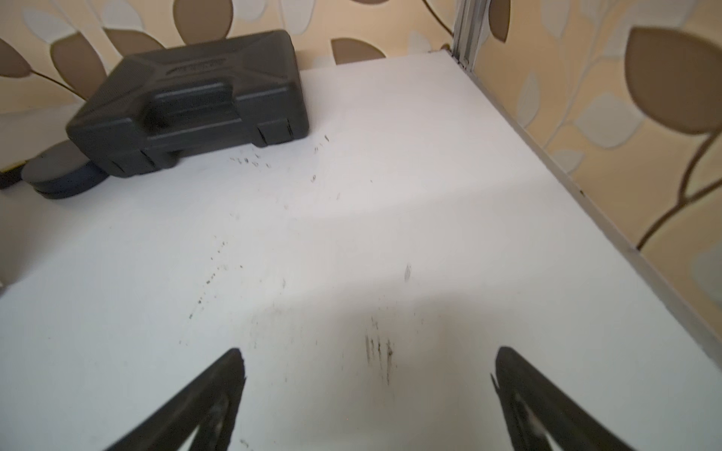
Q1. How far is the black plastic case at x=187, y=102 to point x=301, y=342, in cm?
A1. 29.3 centimetres

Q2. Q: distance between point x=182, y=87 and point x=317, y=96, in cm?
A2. 18.0 centimetres

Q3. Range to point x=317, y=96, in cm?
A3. 40.0 centimetres

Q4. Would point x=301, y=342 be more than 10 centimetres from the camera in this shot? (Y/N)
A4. Y

